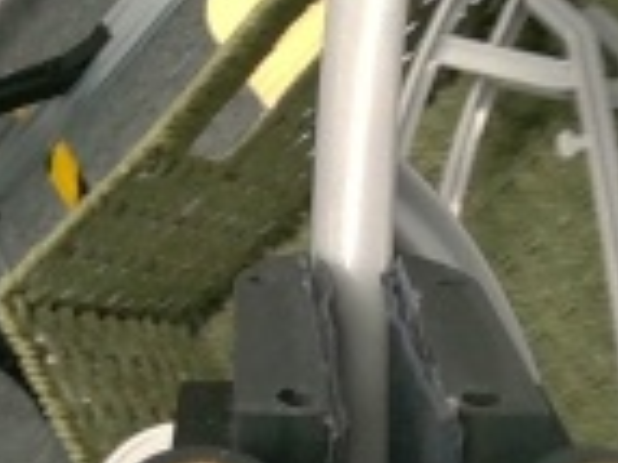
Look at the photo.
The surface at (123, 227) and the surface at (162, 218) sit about 17 mm from each other.
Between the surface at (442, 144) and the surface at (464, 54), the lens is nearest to the surface at (464, 54).
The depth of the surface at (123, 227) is 361 mm.
